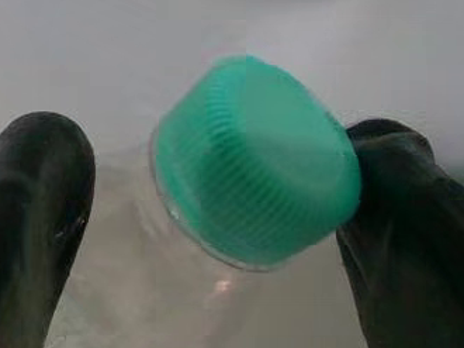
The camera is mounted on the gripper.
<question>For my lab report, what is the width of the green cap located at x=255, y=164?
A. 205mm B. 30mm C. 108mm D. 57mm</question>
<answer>B.</answer>
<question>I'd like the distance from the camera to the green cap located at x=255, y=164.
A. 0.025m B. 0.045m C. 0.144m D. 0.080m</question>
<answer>D.</answer>
